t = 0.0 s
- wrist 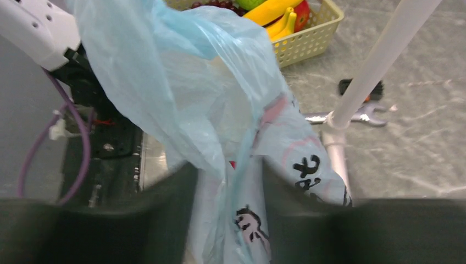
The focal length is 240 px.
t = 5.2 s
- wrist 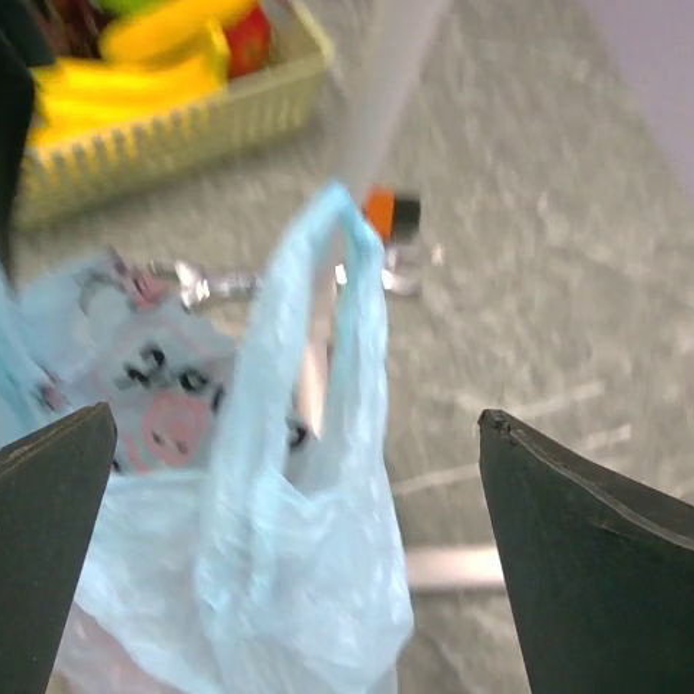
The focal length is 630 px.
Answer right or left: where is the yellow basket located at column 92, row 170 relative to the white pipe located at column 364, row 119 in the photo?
left
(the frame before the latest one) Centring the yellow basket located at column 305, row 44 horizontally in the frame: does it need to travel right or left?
left
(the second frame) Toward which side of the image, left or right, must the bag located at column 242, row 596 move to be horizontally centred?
right
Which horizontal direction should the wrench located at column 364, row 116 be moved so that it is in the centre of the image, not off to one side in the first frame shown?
left
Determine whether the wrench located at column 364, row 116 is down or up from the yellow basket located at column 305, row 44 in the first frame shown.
down
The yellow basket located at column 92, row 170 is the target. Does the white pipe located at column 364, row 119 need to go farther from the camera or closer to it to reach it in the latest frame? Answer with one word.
farther
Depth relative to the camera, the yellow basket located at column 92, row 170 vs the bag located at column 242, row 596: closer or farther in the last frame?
farther
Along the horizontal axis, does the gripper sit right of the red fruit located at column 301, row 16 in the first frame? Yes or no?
no
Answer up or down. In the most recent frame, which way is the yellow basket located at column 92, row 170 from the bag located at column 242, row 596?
up
